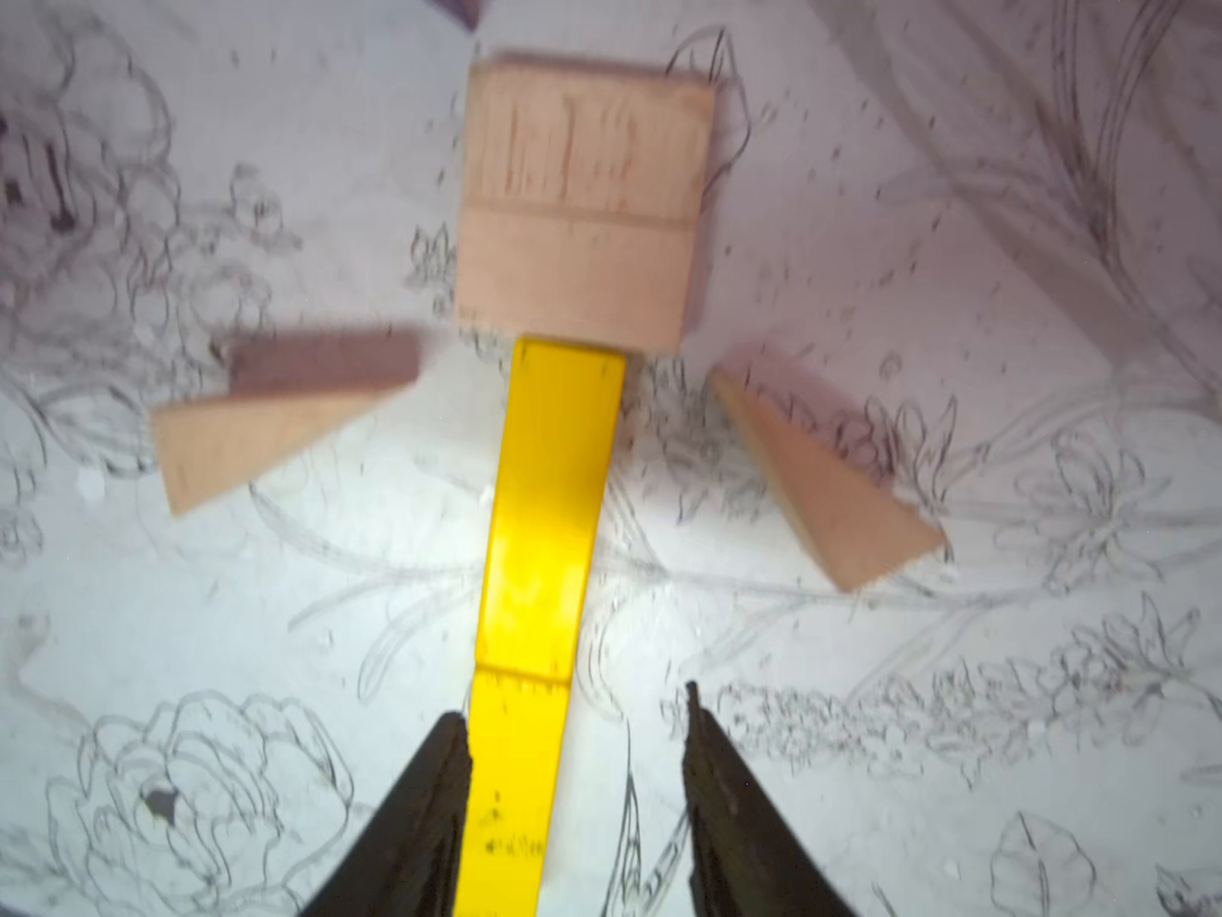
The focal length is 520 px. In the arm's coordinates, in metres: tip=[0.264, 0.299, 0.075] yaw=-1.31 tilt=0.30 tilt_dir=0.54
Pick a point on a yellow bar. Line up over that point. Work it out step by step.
Yellow bar: pixel (563, 377)
Going straight down, the gripper lands at: (596, 578)
Error right in the image ≈ -0.009 m
Error up in the image ≈ 0.060 m
Image right, in the arm's axes = (cos(yaw), sin(yaw)) = (cos(-1.31), sin(-1.31)) = (0.258, -0.966)
Image up, in the arm's axes = (-sin(yaw), cos(yaw)) = (0.966, 0.258)
Move = error right × image right + error up × image up = -0.009 × (0.258, -0.966) + 0.060 × (0.966, 0.258) = (0.056, 0.024) m
Goal = tip + move = (0.264, 0.299) + (0.056, 0.024) = (0.320, 0.323) m
Distance to move = √(0.056² + 0.024²) = 0.061 m
Lined up before the move (within 0.02 m)? 0.061 ≥ 0.02, so no
